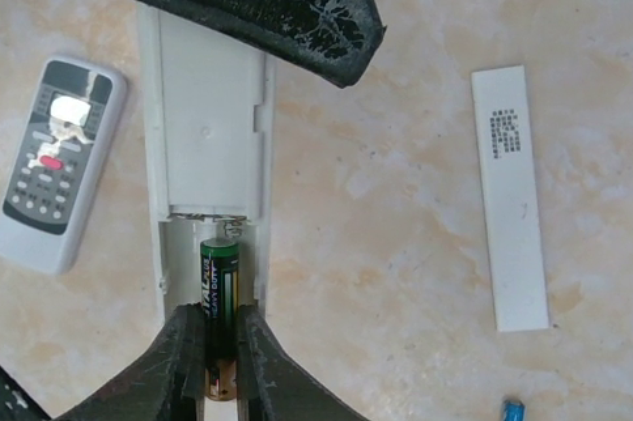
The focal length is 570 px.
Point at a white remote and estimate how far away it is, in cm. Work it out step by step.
Position in the image: (81, 89)
Opposite edges: (27, 265), (90, 65)
Span in the image = √((90 - 27)² + (265 - 65)²) = 210 px
Actual span ≈ 13.1 cm
Distance = focal length × actual span / span in the image = 570 × 13.1 / 210 = 35.6 cm
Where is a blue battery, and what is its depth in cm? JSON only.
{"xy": [513, 408], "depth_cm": 32.3}
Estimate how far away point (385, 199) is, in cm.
33.6
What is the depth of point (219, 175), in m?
0.13
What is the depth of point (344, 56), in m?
0.11
